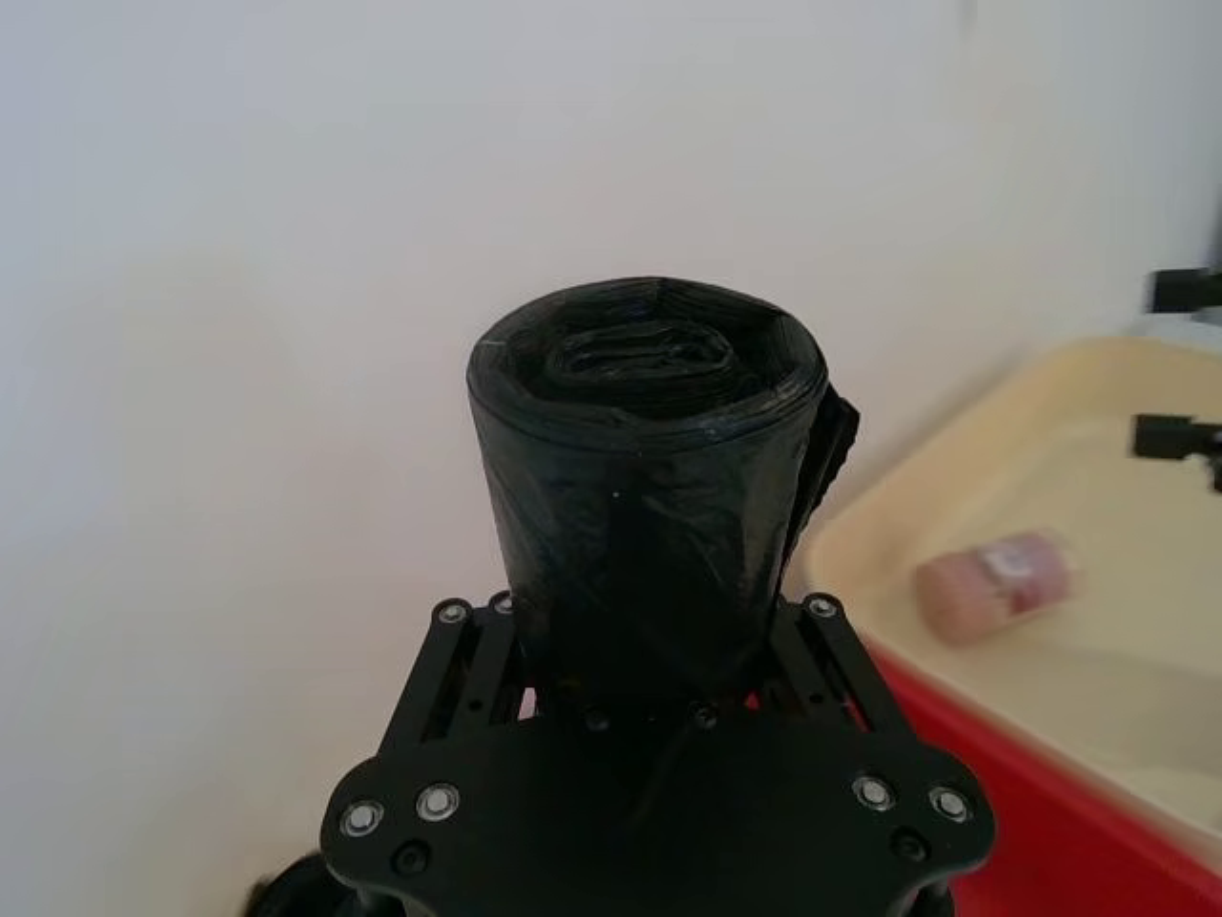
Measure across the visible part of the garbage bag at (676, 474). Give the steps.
Actual size ~ 7.2 cm
Endpoints: (635, 280), (722, 683)
Size in the image = sqrt((722 - 635)**2 + (683 - 280)**2) = 412 px
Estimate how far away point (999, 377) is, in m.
0.586
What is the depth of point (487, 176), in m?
0.270
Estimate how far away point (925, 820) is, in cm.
10.1
